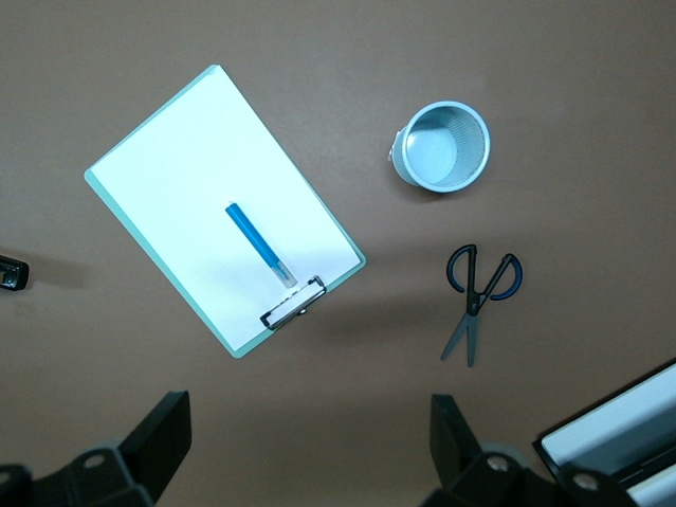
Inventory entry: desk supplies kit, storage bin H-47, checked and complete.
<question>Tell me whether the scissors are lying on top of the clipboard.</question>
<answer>No, they aren't.</answer>
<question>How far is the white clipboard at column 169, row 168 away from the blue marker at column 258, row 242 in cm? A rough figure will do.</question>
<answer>15 cm</answer>
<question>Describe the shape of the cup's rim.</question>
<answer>The cup's rim is round.</answer>
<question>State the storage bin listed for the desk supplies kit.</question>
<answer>The desk supplies kit is listed in storage bin H-47.</answer>
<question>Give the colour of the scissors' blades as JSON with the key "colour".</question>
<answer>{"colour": "grey"}</answer>
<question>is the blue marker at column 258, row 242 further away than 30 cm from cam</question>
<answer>yes</answer>
